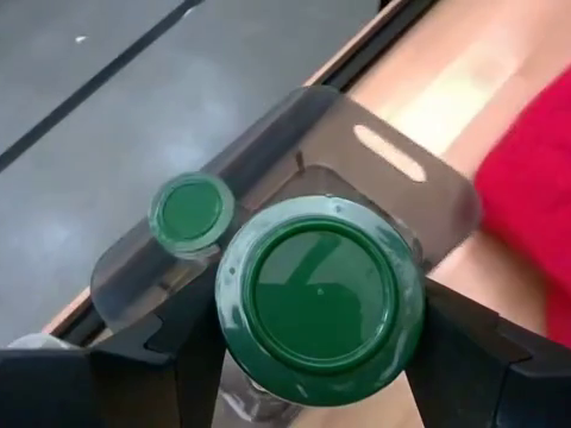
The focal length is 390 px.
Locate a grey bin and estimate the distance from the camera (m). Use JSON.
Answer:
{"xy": [402, 195], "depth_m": 0.313}

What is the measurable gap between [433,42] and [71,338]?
405 mm

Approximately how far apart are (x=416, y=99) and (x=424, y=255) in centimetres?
14.5

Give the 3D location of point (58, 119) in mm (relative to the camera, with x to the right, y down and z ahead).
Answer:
(-953, -397, 1561)

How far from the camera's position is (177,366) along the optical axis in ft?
0.20

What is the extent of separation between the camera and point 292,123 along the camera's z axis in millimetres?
264

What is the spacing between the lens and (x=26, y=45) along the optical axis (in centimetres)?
176.4

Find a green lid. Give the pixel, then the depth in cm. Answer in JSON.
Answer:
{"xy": [320, 296], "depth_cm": 8.0}

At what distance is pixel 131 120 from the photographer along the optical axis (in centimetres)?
151.7

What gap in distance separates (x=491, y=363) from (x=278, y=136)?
219 mm

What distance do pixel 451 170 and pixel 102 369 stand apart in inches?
8.70

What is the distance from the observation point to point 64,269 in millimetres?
1280

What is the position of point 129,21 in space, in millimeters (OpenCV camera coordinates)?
(-729, -894, 1750)

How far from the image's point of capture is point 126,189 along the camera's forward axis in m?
1.39

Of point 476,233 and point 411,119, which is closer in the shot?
point 476,233

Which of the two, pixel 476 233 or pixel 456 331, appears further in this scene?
pixel 476 233

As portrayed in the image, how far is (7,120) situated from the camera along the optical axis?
159.4 cm

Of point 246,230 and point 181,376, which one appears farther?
point 246,230

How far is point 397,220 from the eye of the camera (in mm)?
304
